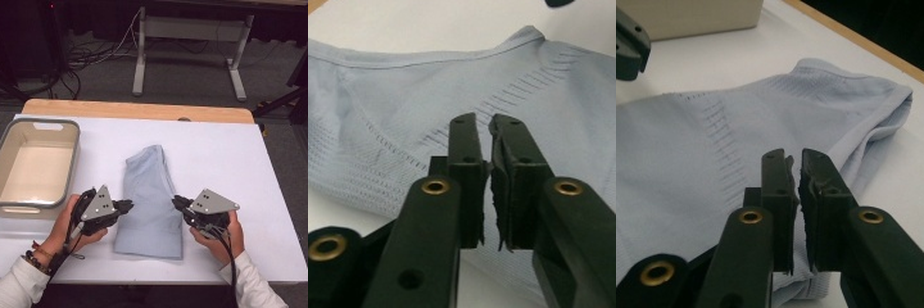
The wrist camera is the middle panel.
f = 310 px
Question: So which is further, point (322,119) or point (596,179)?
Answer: Point (322,119).

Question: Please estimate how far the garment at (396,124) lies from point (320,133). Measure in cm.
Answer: ~6.8 cm.

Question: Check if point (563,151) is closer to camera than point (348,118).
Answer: Yep.

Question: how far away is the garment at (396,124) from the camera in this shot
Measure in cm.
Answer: ~16.3 cm.

